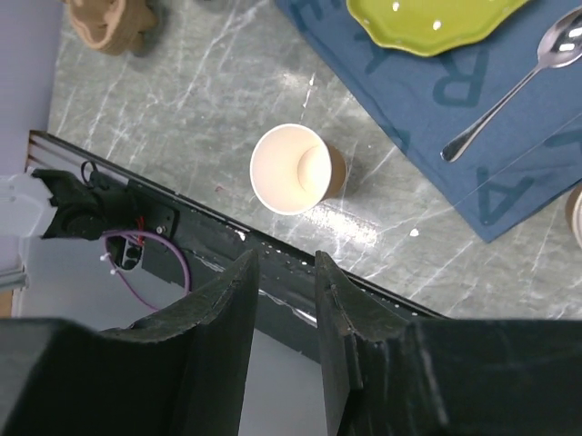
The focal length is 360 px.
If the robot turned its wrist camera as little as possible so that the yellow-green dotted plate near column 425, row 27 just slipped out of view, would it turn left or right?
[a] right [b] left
[b] left

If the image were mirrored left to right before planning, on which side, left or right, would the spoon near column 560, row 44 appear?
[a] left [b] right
[a] left

